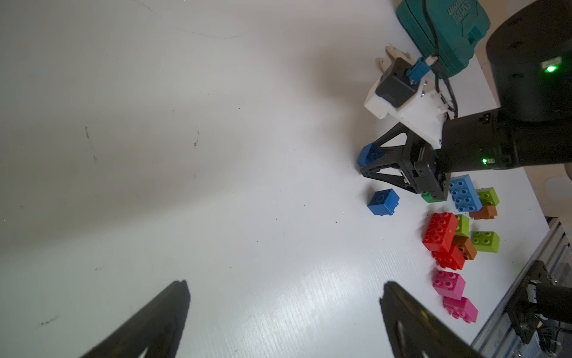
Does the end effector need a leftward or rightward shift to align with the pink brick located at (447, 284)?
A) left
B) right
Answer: B
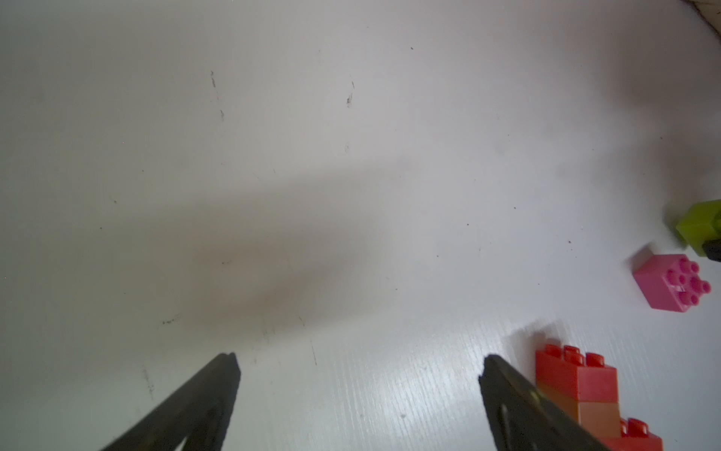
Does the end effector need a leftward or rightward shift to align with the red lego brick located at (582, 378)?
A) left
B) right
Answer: B
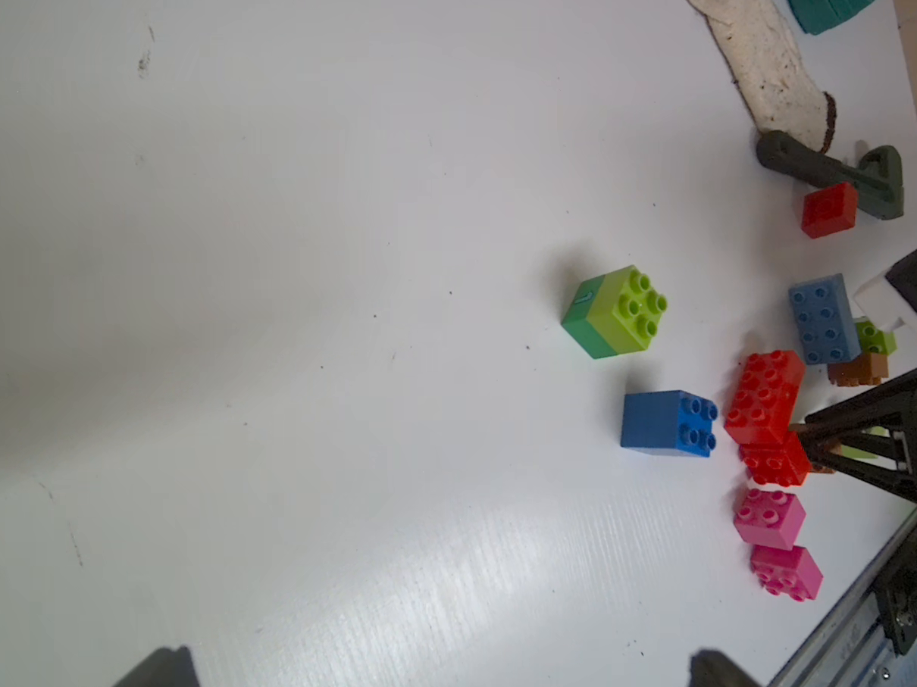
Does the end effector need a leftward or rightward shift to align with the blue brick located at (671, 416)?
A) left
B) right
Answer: B
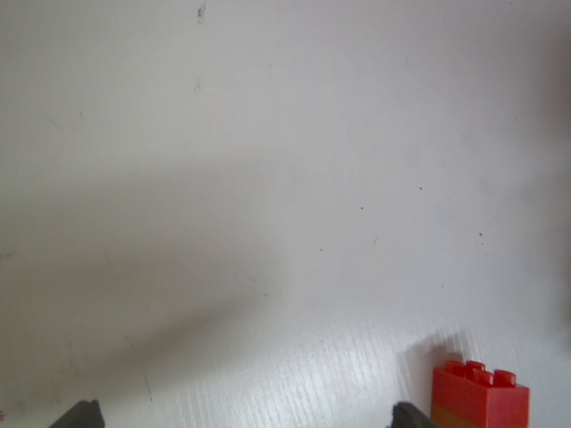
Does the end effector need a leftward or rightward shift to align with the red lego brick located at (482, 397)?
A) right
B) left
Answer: A
